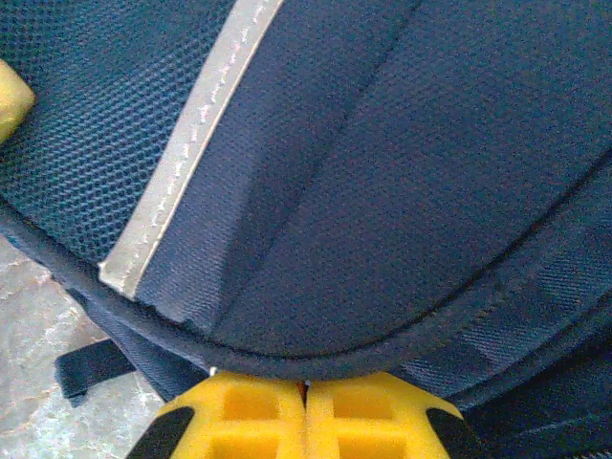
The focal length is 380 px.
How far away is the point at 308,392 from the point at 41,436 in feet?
0.929

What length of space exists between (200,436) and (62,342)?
256 mm

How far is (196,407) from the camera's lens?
64 millimetres

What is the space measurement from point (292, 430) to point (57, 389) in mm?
270

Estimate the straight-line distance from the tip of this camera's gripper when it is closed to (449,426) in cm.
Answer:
4.1

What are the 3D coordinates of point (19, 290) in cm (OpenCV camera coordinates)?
(-21.6, 4.8, 27.6)

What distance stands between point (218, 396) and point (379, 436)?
0.029m

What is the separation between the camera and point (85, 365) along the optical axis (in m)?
0.240

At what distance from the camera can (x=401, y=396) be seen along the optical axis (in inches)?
2.66

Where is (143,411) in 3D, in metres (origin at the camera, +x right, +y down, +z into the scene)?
(-0.101, 0.113, 0.225)

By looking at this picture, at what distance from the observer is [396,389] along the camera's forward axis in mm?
70

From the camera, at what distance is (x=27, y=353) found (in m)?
0.267

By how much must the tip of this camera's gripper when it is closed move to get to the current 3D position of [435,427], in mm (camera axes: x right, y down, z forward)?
(19, -4, -35)

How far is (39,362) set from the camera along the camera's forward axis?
0.261 m

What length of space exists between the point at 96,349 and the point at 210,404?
21.7 centimetres

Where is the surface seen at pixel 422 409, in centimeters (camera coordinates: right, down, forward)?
(1.9, 3.1, 6.3)

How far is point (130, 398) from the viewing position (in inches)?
9.03

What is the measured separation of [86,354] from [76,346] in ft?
0.050

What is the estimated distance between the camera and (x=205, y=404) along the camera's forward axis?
0.064 meters

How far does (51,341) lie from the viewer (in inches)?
10.20
